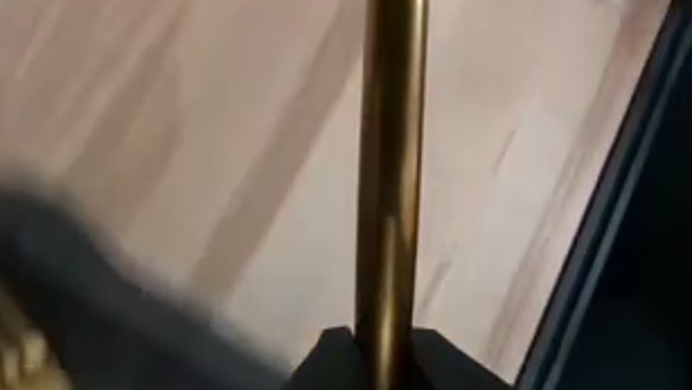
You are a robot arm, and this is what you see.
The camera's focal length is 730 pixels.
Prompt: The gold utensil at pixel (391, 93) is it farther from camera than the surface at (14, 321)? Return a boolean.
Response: false

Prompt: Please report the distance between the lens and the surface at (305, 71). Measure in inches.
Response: Depth: 10.0 inches.

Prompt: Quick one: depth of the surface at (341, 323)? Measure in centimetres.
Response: Somewhere near 25.8 centimetres.

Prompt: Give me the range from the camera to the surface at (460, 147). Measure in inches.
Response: About 11.5 inches from the camera.

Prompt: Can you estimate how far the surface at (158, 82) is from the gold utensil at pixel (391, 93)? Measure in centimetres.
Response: They're about 15.0 centimetres apart.

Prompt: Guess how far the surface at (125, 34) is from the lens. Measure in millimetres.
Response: Roughly 220 millimetres from the viewpoint.

